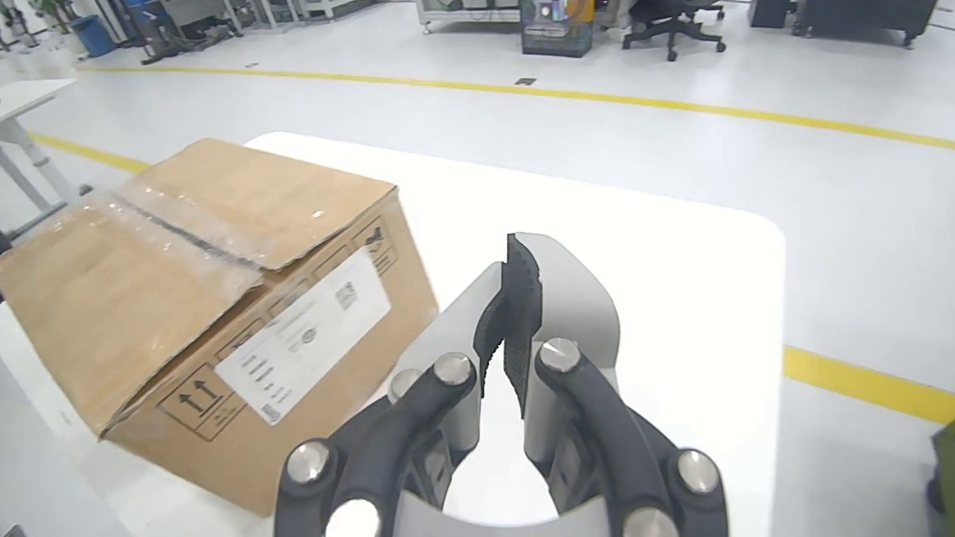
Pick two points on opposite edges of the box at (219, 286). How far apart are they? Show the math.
Physical size ≈ 24.1 cm
Opposite edges: (94, 432), (322, 168)
Apparent size = sqrt((322 - 94)^2 + (432 - 168)^2) = 349 px
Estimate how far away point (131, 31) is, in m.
4.445
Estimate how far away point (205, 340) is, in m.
0.235
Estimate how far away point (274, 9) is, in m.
4.426
